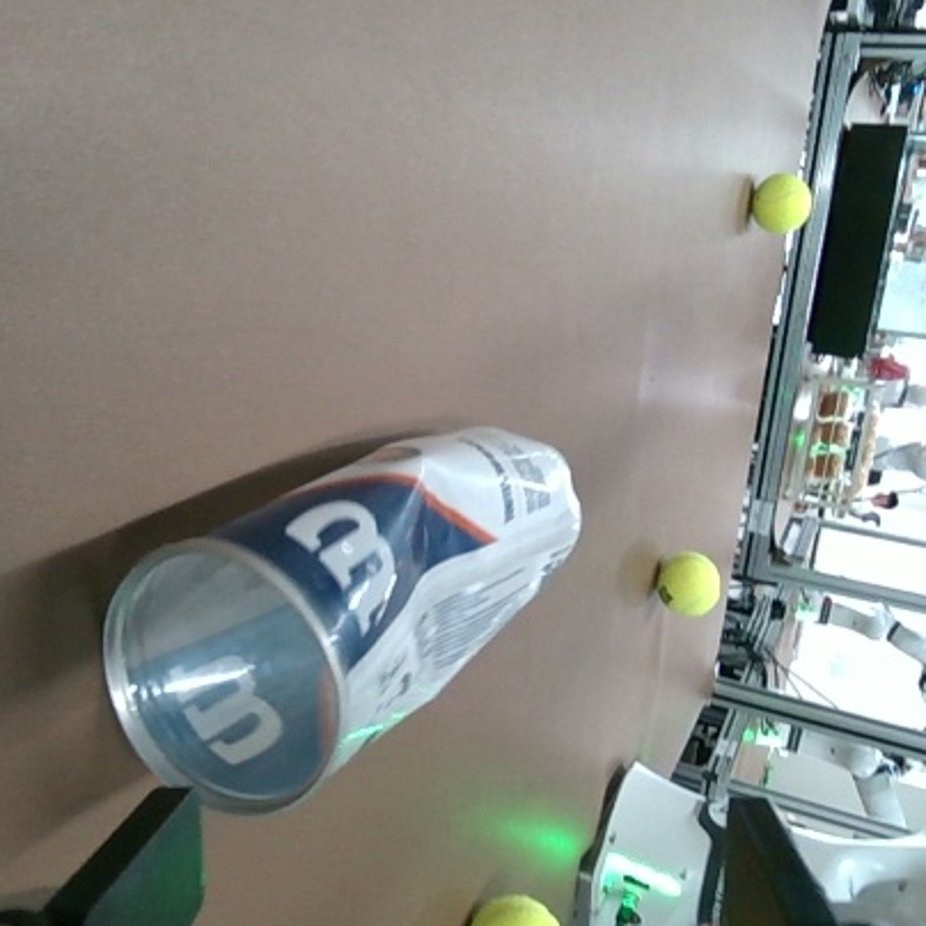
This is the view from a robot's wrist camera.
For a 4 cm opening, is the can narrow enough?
no

